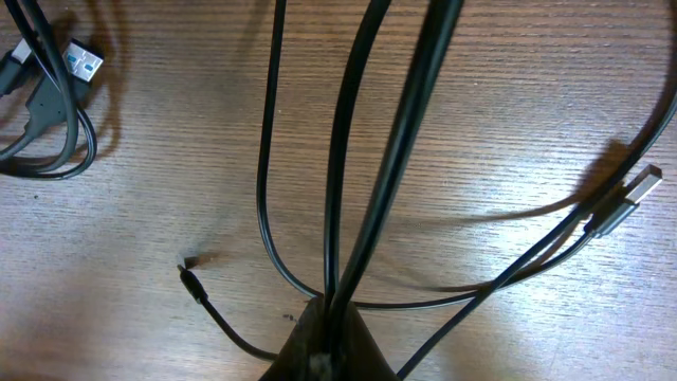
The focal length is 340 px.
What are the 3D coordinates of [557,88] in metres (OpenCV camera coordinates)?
(0.083, -0.038, 0.127)

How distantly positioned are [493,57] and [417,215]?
0.074 metres

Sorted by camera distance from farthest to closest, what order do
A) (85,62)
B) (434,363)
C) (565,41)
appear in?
1. (434,363)
2. (85,62)
3. (565,41)

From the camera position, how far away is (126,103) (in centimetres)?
15.2

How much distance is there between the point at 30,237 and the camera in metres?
0.203

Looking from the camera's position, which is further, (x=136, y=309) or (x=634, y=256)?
(x=136, y=309)

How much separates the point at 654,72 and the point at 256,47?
0.145 metres

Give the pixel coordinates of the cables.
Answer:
[395,148]

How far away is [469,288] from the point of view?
0.590 feet

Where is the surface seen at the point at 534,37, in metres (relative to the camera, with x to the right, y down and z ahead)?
(0.070, -0.054, 0.120)

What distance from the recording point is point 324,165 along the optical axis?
0.155 m

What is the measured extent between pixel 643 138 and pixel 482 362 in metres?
0.149

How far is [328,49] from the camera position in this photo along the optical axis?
13.1 centimetres

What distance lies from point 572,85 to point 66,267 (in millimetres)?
284

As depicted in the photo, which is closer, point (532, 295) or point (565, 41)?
point (565, 41)

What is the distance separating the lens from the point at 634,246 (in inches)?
6.13

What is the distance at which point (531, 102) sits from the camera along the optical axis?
0.430ft

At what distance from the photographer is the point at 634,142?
5.26 inches
